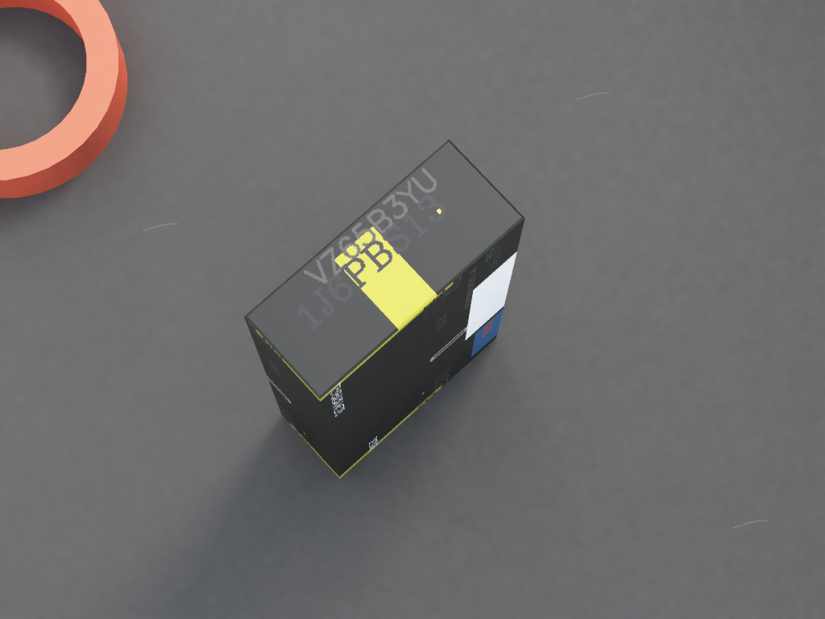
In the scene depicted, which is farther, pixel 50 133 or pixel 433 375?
pixel 50 133

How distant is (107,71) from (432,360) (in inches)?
7.93

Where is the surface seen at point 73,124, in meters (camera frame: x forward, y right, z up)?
(0.716, -0.144, 0.078)

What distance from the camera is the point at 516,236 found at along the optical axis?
0.56m

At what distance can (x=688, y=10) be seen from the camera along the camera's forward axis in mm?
757

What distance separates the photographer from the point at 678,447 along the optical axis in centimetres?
70.9

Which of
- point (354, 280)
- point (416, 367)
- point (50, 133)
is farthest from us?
point (50, 133)

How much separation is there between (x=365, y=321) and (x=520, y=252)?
0.20 m

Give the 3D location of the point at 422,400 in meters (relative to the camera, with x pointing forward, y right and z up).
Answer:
(0.702, 0.004, -0.038)

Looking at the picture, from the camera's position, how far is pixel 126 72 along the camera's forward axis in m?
0.74

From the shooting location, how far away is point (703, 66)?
0.75 metres

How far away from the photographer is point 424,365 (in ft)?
2.08

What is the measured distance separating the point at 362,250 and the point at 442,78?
0.723 ft

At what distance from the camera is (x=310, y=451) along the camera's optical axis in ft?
2.32

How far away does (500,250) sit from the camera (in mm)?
563

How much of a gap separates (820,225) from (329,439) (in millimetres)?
254
